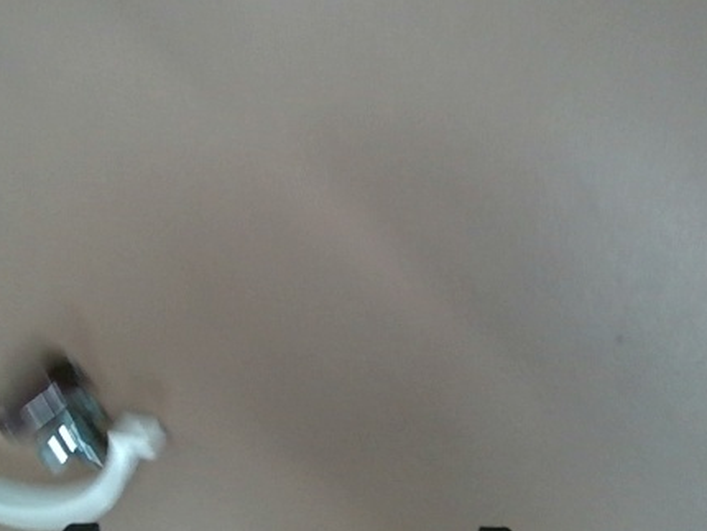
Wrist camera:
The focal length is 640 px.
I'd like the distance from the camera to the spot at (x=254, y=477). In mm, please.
444 millimeters
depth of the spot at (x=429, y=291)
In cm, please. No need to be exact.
39 centimeters
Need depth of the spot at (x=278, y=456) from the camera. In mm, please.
436 millimeters
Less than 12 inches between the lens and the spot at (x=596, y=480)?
no
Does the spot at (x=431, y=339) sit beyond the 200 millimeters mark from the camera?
yes
